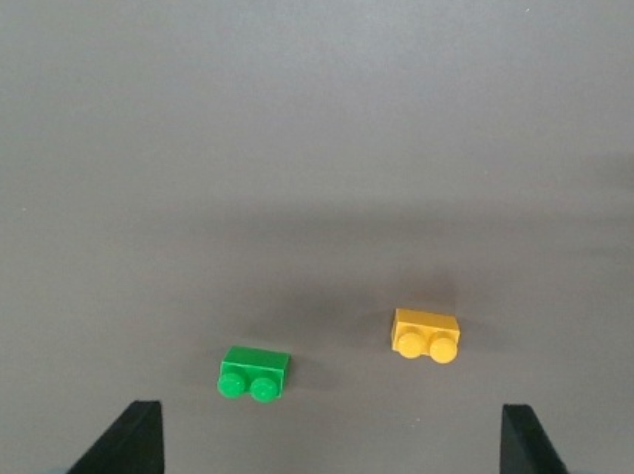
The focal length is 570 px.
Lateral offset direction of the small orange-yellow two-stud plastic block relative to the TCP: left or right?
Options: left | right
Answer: right
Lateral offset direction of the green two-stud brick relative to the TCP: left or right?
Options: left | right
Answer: left
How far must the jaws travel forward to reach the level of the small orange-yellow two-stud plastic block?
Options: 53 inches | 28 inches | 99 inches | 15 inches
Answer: 15 inches
